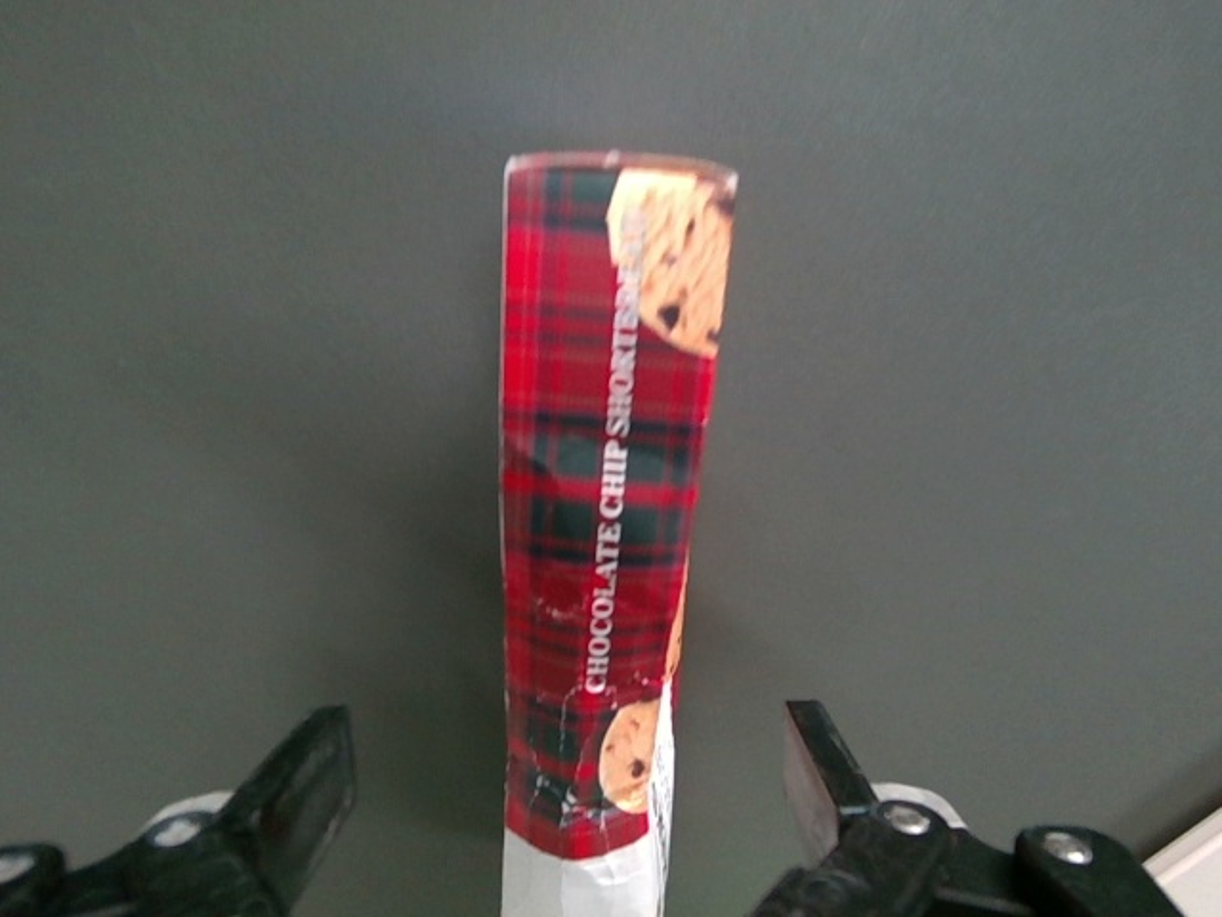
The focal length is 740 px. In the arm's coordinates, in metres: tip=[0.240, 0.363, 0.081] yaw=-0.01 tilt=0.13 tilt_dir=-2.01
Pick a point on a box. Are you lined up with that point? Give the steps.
Box: pixel (608, 516)
Spot straight below the gripper: (564, 691)
Offset right in the image ≈ 0.011 m
Offset up in the image ≈ 0.043 m
Image right, in the arm's axes = (cos(yaw), sin(yaw)) = (cos(-0.01), sin(-0.01)) = (1.000, -0.010)
Image up, in the arm's axes = (-sin(yaw), cos(yaw)) = (0.010, 1.000)
Move = offset right × image right + offset up × image up = 0.011 × (1.000, -0.010) + 0.043 × (0.010, 1.000) = (0.011, 0.043) m
Goal = tip + move = (0.240, 0.363) + (0.011, 0.043) = (0.251, 0.406) m
Distance to move = √(0.011² + 0.043²) = 0.044 m
Lined up (within 0.02 m)? 0.044 ≥ 0.02, so no
